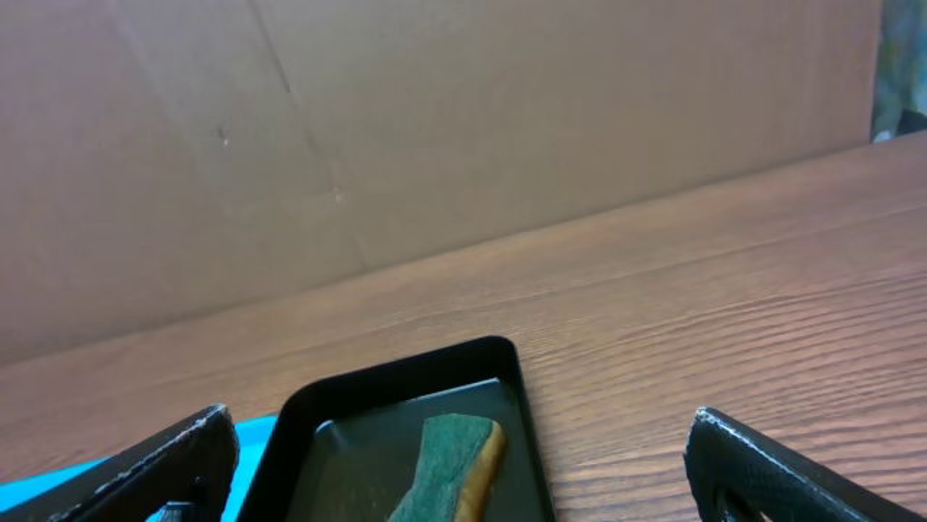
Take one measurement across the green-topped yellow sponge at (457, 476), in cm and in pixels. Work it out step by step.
True span ≈ 4.6 cm
Edges: (417, 462), (488, 487)
Apparent span = √((488 - 417)² + (487 - 462)²) = 75 px
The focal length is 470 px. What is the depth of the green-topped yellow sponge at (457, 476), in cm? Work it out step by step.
Distance = focal length × true span / apparent span = 470 × 4.6 / 75 = 28.8 cm
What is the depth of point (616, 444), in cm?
29.8
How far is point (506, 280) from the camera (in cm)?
52.8
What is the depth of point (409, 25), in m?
0.511
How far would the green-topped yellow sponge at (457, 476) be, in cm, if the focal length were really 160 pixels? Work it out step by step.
Distance = focal length × true span / apparent span = 160 × 4.6 / 75 = 9.8 cm
